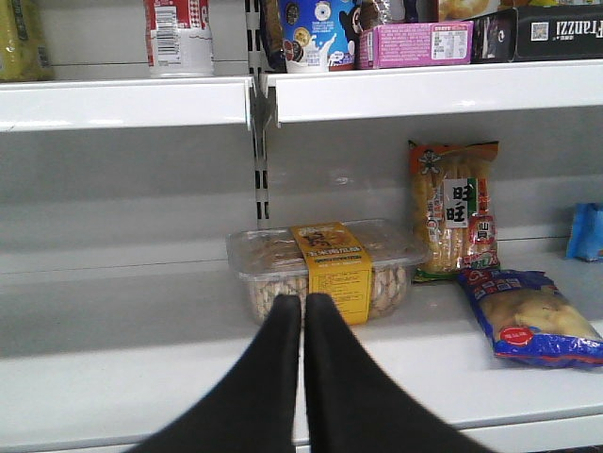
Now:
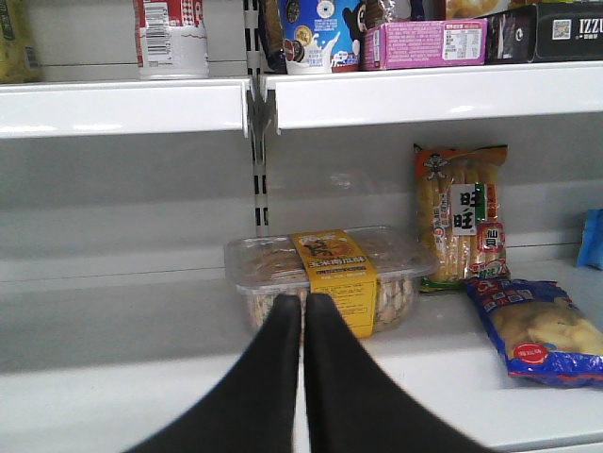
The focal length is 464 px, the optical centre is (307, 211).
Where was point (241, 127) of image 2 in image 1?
[244, 121]
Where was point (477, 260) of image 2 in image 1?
[469, 252]
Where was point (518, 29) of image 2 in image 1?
[500, 31]
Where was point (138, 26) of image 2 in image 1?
[149, 29]
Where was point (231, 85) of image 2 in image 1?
[235, 82]
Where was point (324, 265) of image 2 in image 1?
[322, 255]
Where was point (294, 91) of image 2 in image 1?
[293, 88]
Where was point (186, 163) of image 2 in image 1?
[189, 159]
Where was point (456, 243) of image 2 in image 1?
[449, 236]
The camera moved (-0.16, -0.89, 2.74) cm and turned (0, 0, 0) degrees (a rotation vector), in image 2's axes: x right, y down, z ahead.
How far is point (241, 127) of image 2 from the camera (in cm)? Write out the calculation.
In image 1: (244, 121)
Lens distortion: small
With the camera's turn undone = (244, 121) rotated by (0, 0, 0) degrees = (244, 121)
Parallax in y = 121 - 127 = -6 px, too small to triangulate
Depth ≈ 29.8 cm
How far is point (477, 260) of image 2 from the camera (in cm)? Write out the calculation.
In image 1: (469, 252)
Lens distortion: small
With the camera's turn undone = (469, 252) rotated by (0, 0, 0) degrees = (469, 252)
Parallax in x = 469 - 477 = -8 px, too small to triangulate
Depth ≈ 64.5 cm
